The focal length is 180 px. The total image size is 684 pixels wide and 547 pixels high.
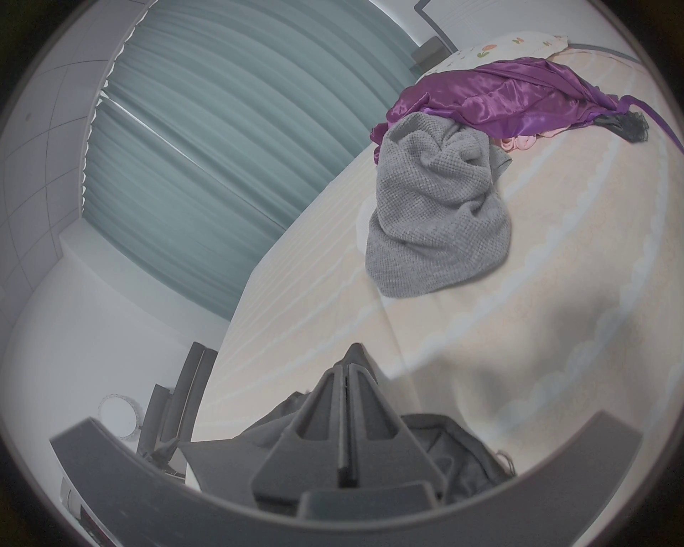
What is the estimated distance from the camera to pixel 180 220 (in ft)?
4.657

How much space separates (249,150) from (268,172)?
8.71 inches

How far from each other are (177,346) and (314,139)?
2495 mm

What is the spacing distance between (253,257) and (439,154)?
185.7cm

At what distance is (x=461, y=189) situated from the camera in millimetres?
129

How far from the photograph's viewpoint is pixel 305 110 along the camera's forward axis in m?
0.991

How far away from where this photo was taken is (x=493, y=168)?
0.537 feet

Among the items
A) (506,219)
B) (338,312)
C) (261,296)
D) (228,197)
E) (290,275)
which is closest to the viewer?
(506,219)

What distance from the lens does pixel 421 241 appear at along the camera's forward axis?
0.145 meters

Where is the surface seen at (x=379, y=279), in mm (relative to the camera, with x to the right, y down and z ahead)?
(41, 6, 202)

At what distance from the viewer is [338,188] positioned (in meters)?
0.708

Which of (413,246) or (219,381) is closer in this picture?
(413,246)

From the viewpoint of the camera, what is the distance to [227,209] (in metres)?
1.403

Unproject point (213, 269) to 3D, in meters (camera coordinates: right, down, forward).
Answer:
(-1.416, -0.046, 1.798)

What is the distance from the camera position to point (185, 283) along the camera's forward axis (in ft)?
5.612

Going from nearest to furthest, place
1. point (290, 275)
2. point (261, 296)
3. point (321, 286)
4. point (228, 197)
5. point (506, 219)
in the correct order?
point (506, 219), point (321, 286), point (290, 275), point (261, 296), point (228, 197)

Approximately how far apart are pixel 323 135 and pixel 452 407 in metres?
1.469

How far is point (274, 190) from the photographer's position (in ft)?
4.342

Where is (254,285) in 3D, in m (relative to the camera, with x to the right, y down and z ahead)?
(-0.476, 0.069, 0.955)

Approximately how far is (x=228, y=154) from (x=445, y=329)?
165.5 cm

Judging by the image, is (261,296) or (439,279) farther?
(261,296)

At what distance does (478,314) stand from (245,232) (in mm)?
1773

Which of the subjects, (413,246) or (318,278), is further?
(318,278)
